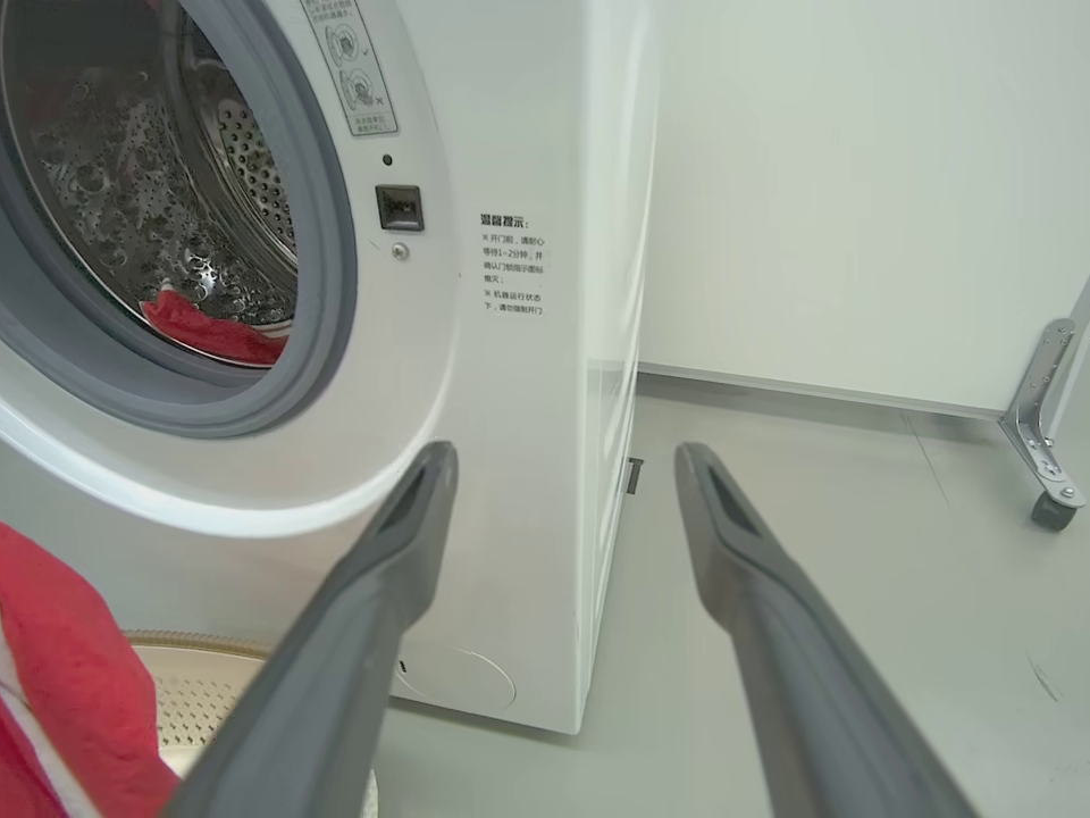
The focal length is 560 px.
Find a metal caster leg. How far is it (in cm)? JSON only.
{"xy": [1061, 501], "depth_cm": 65.9}
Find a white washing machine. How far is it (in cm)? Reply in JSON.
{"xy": [349, 168], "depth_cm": 25.4}
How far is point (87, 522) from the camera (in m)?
0.44
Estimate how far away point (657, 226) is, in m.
0.77
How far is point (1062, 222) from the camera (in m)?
0.63
